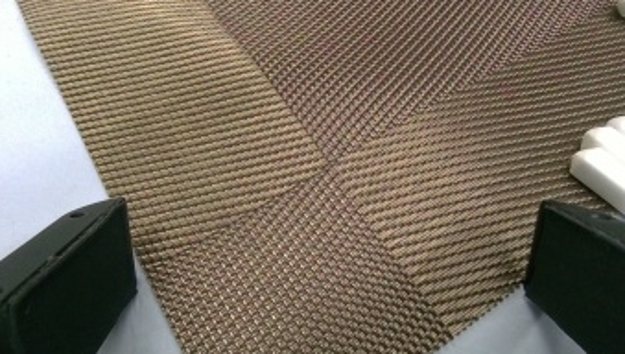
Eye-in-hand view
Point (23,306) — depth? Answer: 53 millimeters
Depth estimate for point (83,26), please. Answer: 123 millimeters
How far off is point (448,152) from whoever took this picture? Answer: 110 millimeters
depth of point (0,91) Answer: 112 millimeters
Based on this photo, what's the distance between point (83,26) and point (354,185)? Answer: 98 millimeters
Is distance camera to point (240,34) smaller than 200 millimeters? Reply YES or NO. Answer: YES
